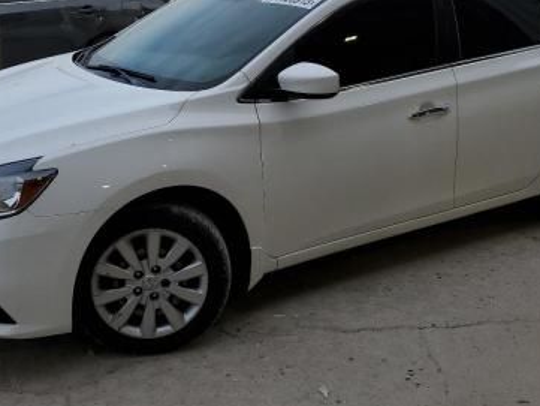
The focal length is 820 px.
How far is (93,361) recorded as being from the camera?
11.5 ft

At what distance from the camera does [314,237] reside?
387 cm

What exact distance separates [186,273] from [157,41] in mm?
1430

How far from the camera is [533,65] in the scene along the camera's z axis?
14.9ft

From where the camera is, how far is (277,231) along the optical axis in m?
3.73

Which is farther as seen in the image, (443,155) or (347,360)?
(443,155)

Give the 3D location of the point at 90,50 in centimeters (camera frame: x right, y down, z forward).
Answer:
(-103, -87, 466)

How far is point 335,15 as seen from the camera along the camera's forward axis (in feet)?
12.7

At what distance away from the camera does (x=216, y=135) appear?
11.4 ft

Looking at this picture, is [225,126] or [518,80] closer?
[225,126]

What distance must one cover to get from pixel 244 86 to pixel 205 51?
17.2 inches

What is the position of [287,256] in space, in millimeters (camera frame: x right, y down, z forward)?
(83, 246, 3822)

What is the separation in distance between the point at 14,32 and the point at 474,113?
552 centimetres

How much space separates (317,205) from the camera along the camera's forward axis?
12.5ft

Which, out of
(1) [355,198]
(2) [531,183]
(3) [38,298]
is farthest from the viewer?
(2) [531,183]

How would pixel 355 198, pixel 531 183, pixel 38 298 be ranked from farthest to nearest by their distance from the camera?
pixel 531 183 → pixel 355 198 → pixel 38 298

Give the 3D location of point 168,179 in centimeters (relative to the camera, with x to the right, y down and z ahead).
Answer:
(-41, -10, 333)

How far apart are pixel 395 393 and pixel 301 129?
1.20 metres

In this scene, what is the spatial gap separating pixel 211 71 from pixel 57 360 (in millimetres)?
1425

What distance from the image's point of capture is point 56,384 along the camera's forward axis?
11.0 feet

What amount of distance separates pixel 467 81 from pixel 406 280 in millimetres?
1079

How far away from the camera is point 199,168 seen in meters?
3.40

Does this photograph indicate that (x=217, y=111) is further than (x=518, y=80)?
No
